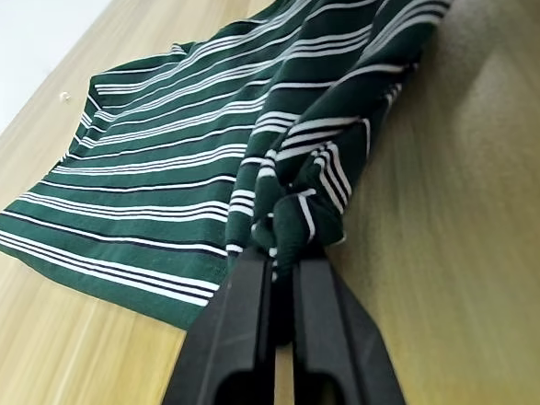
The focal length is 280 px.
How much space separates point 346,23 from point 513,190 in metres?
0.104

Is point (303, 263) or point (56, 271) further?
point (56, 271)

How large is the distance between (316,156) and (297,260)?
40 millimetres

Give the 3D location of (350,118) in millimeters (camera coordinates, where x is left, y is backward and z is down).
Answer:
(-29, -102, -30)

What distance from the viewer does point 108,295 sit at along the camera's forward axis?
147 mm

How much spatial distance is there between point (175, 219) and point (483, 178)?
0.442 ft

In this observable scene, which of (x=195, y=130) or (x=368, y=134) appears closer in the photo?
(x=368, y=134)

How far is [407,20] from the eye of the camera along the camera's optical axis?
0.111 m

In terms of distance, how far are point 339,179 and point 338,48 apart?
0.075 meters

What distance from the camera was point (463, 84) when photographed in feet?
0.386

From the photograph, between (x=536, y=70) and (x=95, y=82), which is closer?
(x=536, y=70)

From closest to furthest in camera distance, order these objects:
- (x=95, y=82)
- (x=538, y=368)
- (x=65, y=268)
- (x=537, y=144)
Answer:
1. (x=538, y=368)
2. (x=537, y=144)
3. (x=65, y=268)
4. (x=95, y=82)

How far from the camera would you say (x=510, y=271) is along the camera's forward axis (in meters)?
0.077

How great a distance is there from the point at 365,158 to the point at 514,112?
0.180 ft

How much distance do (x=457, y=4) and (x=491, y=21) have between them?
2.7cm

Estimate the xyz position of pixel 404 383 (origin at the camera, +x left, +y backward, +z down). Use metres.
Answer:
(-0.038, -0.077, 0.052)

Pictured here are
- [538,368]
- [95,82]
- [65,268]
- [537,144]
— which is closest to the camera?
[538,368]

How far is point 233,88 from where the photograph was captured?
7.71 inches

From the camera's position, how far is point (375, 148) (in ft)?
0.392

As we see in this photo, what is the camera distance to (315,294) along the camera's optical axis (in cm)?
6.6

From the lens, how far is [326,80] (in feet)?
0.429

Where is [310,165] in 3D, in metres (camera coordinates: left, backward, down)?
(-0.014, -0.097, -0.013)

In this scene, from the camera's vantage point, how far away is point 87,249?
0.572 feet
